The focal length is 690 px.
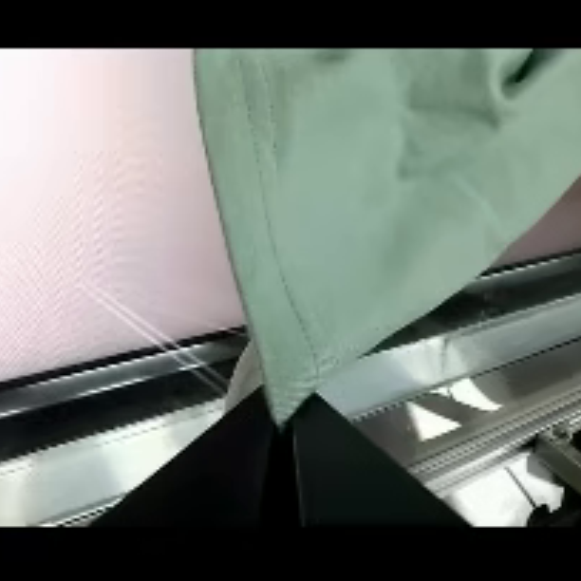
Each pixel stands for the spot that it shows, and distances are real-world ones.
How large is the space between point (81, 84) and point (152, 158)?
42mm

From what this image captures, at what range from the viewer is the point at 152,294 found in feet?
1.02

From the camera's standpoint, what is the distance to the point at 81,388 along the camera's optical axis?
303mm

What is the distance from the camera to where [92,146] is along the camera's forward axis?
0.900 feet

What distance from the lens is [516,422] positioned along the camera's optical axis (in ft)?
1.73

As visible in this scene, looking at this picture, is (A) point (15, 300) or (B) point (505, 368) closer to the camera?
(A) point (15, 300)

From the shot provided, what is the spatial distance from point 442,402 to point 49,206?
30.2cm

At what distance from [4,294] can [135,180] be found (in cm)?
7.1

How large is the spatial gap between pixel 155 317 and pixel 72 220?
0.06 meters

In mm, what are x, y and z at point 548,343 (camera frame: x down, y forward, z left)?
(40, 527, -197)

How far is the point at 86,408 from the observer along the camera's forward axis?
1.007 feet

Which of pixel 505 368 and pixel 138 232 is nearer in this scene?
pixel 138 232

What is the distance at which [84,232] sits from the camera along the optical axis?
283mm

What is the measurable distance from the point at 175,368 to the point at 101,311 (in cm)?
5.0

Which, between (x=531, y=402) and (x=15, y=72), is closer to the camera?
(x=15, y=72)

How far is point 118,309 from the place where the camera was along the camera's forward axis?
0.30 m

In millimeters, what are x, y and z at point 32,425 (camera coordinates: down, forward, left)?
(59, 294, 112)

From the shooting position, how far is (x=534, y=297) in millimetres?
499

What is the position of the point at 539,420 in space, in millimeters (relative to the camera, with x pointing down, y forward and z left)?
(102, 542, -196)

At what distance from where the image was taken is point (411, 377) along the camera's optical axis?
44.0 cm

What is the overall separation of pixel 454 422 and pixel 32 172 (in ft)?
1.11
